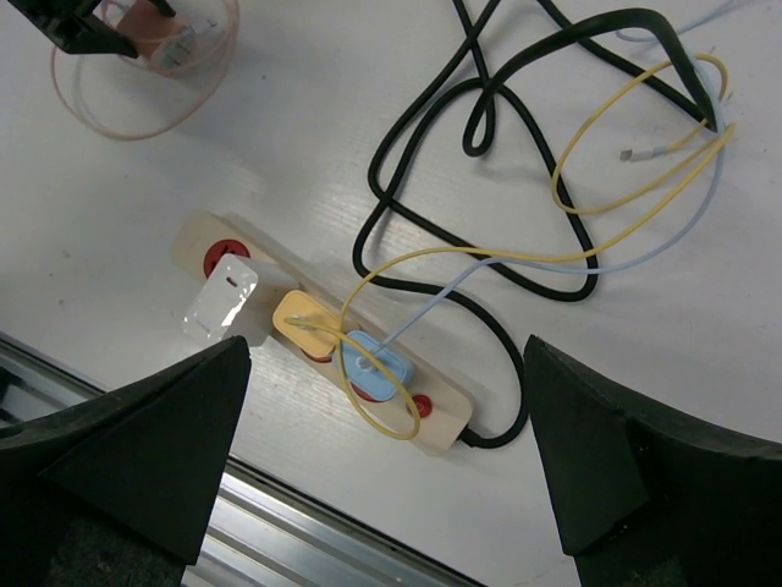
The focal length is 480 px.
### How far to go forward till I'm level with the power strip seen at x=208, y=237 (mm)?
about 174 millimetres

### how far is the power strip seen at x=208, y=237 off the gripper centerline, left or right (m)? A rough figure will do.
0.14 metres to the left

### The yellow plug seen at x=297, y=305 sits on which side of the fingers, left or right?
left

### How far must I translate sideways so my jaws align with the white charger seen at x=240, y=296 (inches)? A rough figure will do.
3 inches to the left

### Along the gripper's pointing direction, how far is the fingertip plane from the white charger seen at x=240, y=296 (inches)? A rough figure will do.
about 4 inches

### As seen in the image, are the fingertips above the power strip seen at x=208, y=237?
no

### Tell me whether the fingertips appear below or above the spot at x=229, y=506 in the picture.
above

